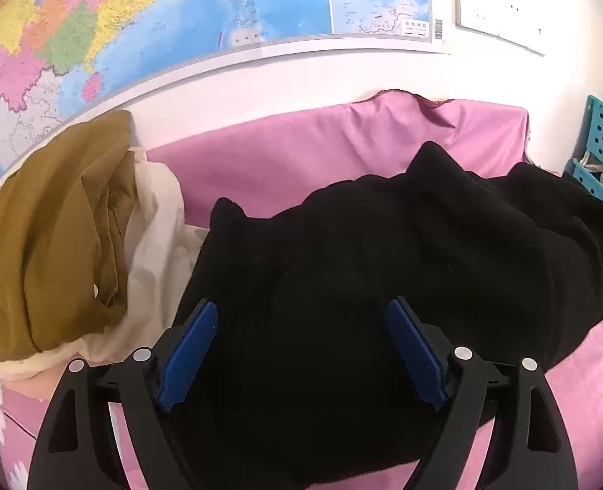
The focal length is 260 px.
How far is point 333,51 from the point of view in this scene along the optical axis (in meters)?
0.23

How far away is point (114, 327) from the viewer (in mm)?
136

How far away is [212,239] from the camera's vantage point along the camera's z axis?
0.17 metres

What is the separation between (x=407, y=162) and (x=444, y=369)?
12.39 inches

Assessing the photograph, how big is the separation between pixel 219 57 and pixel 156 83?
0.08 metres

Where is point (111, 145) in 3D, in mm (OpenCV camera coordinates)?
(-175, -89, 179)

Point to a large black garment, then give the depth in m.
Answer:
[385, 281], 0.141 m

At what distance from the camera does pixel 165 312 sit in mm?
155

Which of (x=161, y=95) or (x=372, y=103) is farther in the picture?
(x=372, y=103)

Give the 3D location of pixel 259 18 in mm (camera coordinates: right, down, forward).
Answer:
(-43, -229, 187)

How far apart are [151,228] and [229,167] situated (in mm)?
146

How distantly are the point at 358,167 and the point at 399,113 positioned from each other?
0.297ft

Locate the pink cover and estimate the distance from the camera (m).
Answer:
(310,159), 0.300 m

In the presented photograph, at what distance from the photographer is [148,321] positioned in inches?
5.90

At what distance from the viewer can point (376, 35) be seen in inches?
8.52

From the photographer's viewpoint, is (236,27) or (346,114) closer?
(236,27)

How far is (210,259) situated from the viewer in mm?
158

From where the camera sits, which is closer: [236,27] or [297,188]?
[236,27]

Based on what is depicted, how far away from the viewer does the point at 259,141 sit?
0.28m
